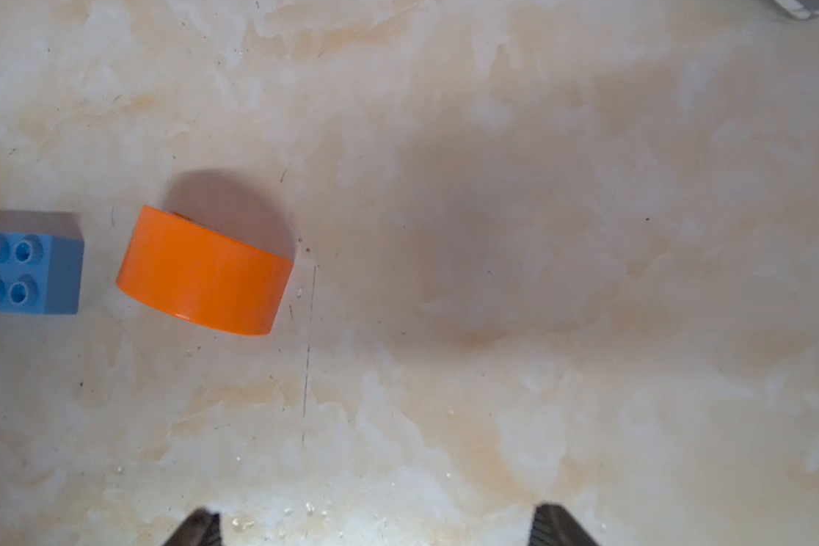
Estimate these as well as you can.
real length of the orange cap at 191,271? Measure in metres. 0.061 metres
open gripper how much for the orange cap at 191,271? Measure in metres. 0.032 metres
At what distance from the camera does the orange cap at 191,271 appear? Measure in metres. 0.181 metres
